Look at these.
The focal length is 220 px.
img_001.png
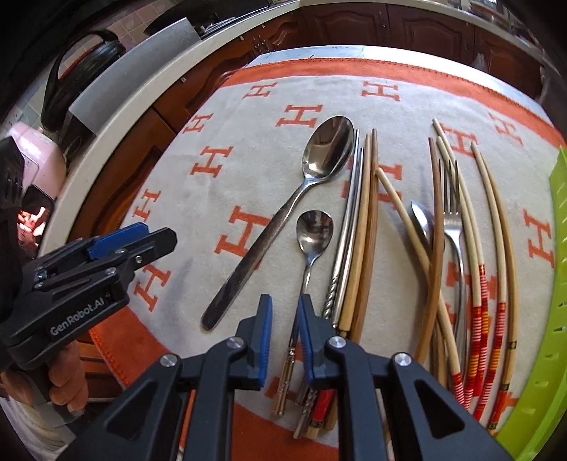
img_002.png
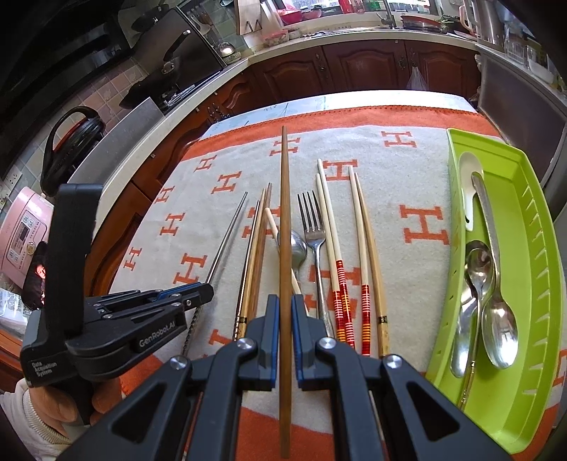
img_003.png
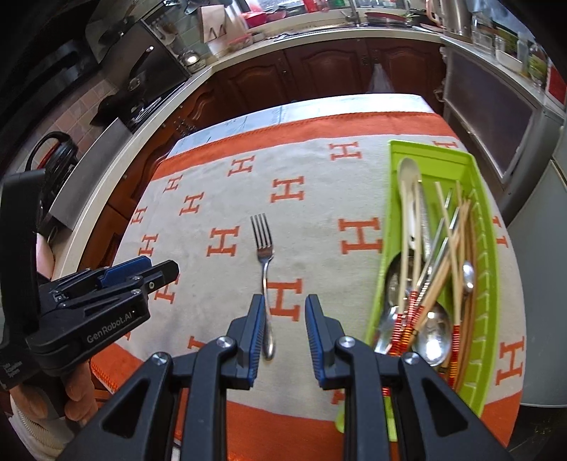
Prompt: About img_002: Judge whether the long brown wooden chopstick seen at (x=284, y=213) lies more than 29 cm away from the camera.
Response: No

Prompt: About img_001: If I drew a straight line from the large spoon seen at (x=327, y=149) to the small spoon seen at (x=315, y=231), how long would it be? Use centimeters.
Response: Approx. 6.7 cm

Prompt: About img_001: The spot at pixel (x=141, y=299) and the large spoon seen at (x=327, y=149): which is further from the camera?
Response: The spot at pixel (x=141, y=299)

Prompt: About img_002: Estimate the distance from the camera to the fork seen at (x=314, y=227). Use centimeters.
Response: Approx. 21.7 cm

